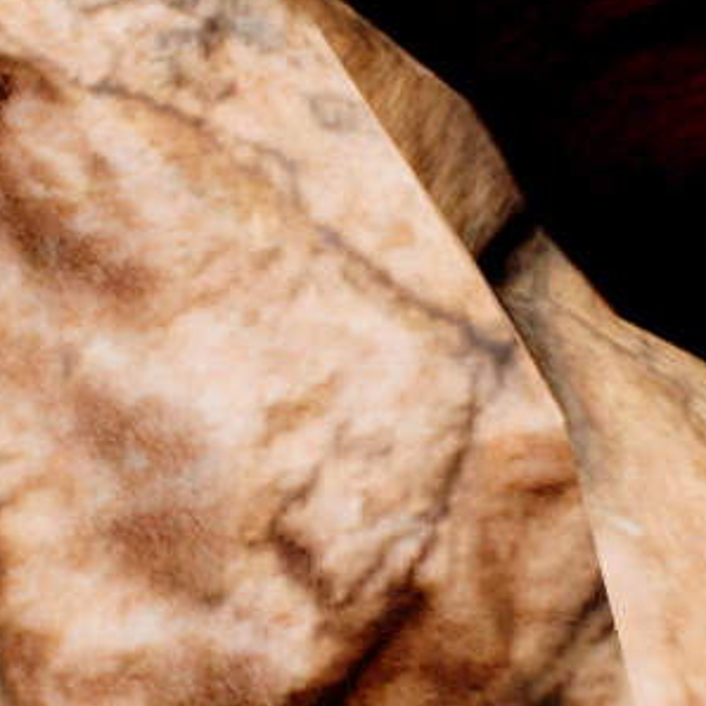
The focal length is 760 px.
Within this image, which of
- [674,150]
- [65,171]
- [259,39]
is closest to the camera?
[65,171]

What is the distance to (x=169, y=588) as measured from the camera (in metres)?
3.54

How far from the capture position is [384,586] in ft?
11.9

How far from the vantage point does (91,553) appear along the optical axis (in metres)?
3.50

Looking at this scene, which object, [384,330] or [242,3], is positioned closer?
[384,330]

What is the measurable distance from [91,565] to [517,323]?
319 centimetres

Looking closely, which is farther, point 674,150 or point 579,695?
point 674,150

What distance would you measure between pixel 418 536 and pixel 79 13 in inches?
133

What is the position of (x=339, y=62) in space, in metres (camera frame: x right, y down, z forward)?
(-0.09, -1.72, 4.33)

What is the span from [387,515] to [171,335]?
1293 millimetres

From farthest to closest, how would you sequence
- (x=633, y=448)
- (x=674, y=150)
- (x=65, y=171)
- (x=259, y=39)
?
(x=674, y=150) > (x=633, y=448) > (x=259, y=39) > (x=65, y=171)

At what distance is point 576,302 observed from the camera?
6017mm

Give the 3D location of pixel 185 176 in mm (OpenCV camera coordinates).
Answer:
(-832, -879, 3616)

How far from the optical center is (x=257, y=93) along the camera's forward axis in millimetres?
3943

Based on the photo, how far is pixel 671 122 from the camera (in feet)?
18.2

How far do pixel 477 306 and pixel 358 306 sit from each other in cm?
60

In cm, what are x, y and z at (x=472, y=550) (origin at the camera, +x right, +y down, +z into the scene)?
(53, 89, 364)

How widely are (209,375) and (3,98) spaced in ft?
5.68

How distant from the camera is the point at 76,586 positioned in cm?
350

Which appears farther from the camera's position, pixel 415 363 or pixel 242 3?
pixel 242 3

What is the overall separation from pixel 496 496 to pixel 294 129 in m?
2.09

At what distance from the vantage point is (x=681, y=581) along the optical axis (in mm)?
4598

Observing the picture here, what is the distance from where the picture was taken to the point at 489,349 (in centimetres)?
367
